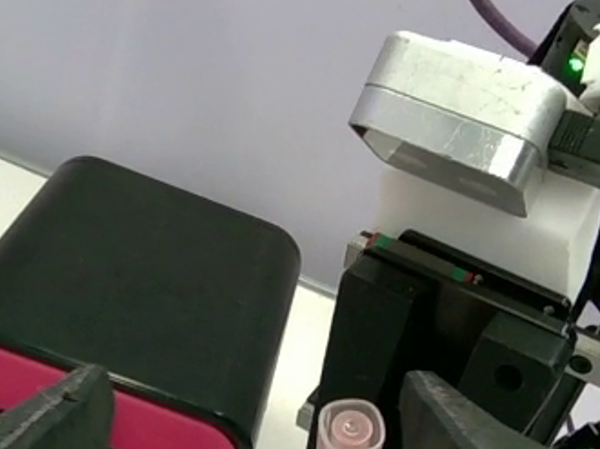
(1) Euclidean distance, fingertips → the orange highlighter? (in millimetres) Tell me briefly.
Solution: The fingertips are 24 mm from the orange highlighter.
